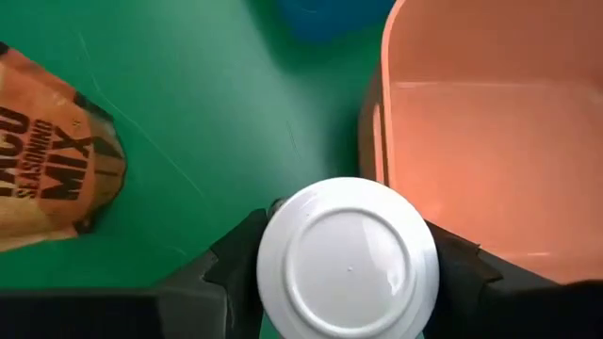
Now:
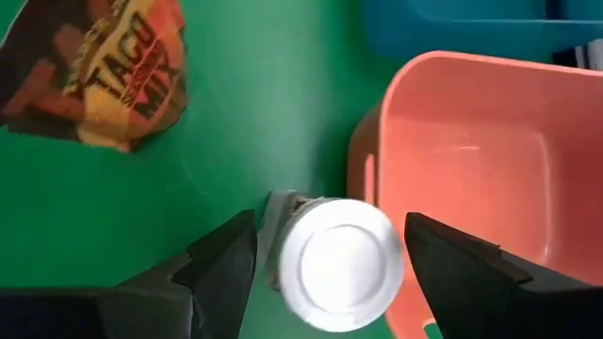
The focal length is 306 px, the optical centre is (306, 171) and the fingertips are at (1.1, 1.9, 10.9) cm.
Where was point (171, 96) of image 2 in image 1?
[95, 166]
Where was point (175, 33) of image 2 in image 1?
[62, 104]
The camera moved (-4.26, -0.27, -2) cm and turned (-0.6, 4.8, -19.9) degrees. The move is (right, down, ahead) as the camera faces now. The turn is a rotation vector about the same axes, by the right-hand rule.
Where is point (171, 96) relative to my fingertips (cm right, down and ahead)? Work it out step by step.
Same point in image 1: (95, 166)
Lens distortion: small
Corrected for the turn = (95, 166) rotated by (0.6, -4.8, 19.9) degrees = (71, 82)
Parallax in x = 71 - 171 = -100 px
Pixels from centre = 71 - 306 = -235 px
Depth = (focal length * move right - pixels from centre * move ahead) / parallax = (306 * (-4.26) - (-235) * (-2)) / (-100) = (-1303.56 - 470) / (-100) = -1773.56 / (-100) = 17.7 cm
Right of the camera = (x - centre x) * depth / focal length = (171 - 306) * 17.7 / 306 = -7.8 cm
Down from the camera = (y - centre y) * depth / focal length = (96 - 171) * 17.7 / 306 = -4.3 cm
From the fingertips = (right, down, depth) - fingertips = (-7.8, -4.3, 17.7) - (1.1, 1.9, 10.9) = (-8.9, -6.2, 6.8) cm
Between the fingers? no
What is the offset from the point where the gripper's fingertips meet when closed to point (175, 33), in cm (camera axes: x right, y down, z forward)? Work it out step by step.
Same point in image 1: (62, 104)
Lens distortion: small
Corrected for the turn = (62, 104) rotated by (0.6, -4.8, 19.9) degrees = (58, 6)
Parallax in x = 58 - 175 = -117 px
Pixels from centre = 58 - 306 = -248 px
Depth = (focal length * move right - pixels from centre * move ahead) / parallax = (306 * (-4.26) - (-248) * (-2)) / (-117) = (-1303.56 - 496) / (-117) = -1799.56 / (-117) = 15.4 cm
Right of the camera = (x - centre x) * depth / focal length = (175 - 306) * 15.4 / 306 = -6.6 cm
Down from the camera = (y - centre y) * depth / focal length = (33 - 171) * 15.4 / 306 = -6.9 cm
From the fingertips = (right, down, depth) - fingertips = (-6.6, -6.9, 15.4) - (1.1, 1.9, 10.9) = (-7.7, -8.8, 4.5) cm
Between the fingers? no
